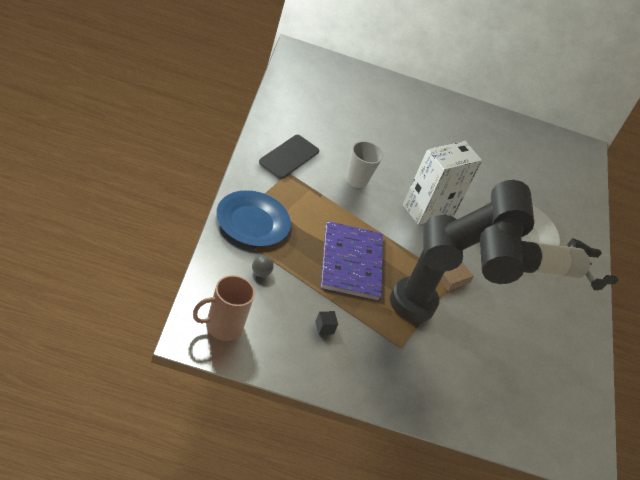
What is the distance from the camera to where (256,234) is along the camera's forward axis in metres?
2.054

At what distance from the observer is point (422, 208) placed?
2.179 meters

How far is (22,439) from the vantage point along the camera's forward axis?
2.547 meters

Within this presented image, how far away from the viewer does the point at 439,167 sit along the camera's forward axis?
82.59 inches

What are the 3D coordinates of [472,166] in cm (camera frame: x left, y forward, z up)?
(-32.5, 213.8, 15.7)

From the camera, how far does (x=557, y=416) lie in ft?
6.364

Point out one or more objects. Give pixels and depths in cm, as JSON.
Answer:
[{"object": "mug", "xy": [225, 314], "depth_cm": 180.5}, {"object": "book", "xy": [352, 261], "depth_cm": 205.6}]

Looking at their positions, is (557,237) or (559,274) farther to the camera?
(557,237)

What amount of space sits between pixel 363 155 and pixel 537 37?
56.2cm

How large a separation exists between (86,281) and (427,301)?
4.268 feet

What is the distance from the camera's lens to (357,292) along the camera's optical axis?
6.586 feet

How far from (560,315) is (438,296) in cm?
29.4

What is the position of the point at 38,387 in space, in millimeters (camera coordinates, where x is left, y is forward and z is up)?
(747, 2659, -391)

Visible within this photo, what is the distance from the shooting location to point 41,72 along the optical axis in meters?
3.502

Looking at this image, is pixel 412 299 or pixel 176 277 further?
pixel 176 277

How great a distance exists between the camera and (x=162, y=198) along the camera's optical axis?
324.1 cm

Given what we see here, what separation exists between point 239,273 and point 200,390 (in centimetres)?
89.3

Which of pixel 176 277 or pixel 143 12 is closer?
pixel 176 277
